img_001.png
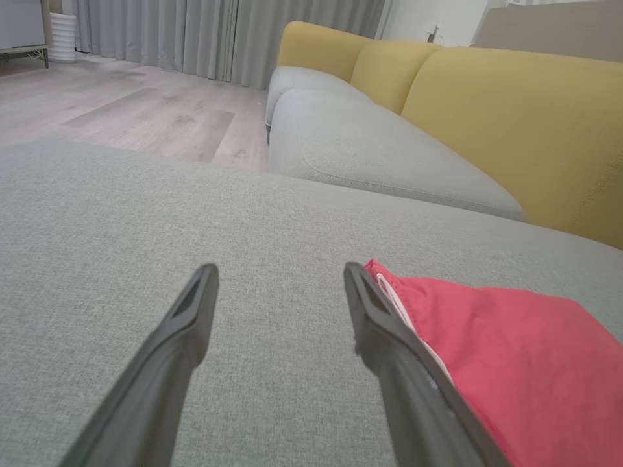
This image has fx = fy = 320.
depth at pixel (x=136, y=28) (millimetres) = 3027
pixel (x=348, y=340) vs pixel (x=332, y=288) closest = pixel (x=348, y=340)
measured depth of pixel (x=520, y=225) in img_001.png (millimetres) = 529
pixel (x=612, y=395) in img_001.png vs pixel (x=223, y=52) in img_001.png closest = pixel (x=612, y=395) in img_001.png
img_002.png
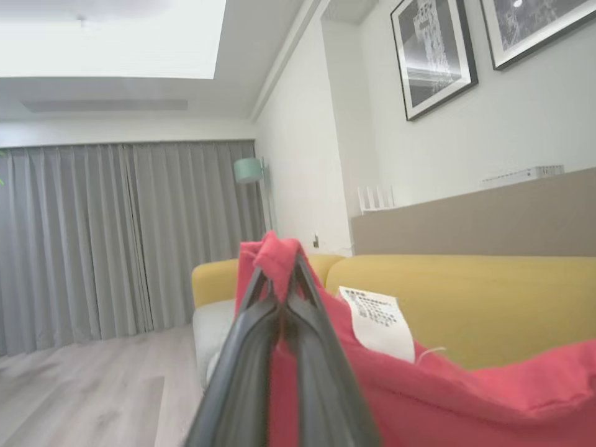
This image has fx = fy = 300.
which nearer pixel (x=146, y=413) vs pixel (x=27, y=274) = pixel (x=146, y=413)
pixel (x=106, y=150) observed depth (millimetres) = 3092
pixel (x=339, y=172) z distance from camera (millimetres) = 1910
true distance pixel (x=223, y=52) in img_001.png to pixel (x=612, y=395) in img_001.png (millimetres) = 3770
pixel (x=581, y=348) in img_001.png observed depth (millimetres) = 227
